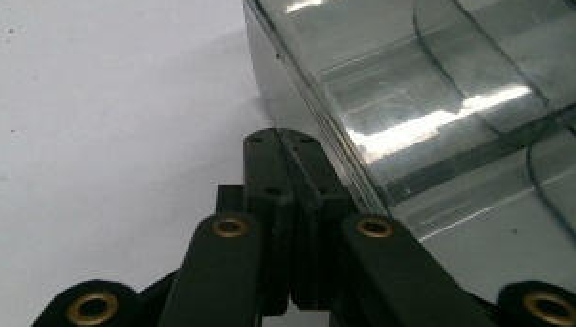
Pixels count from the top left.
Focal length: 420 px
So how far away from us is the spot at 134,129 in this picture? Reply in plain English.
The estimated depth of the spot at 134,129 from the camera is 5.7 inches.
Which sits further from the lens, the spot at 374,308 or the spot at 257,155? Reply in plain English.
Of the spot at 257,155 and the spot at 374,308, the one sitting further away is the spot at 257,155.
If I'm looking through this camera, how far away is the spot at 406,52? Reply in plain English.
The camera sees the spot at 406,52 at a depth of 5.9 inches.
What's the camera depth reading for the spot at 81,146? Reply in plain English.
The spot at 81,146 lies at roughly 5.6 inches from the camera.
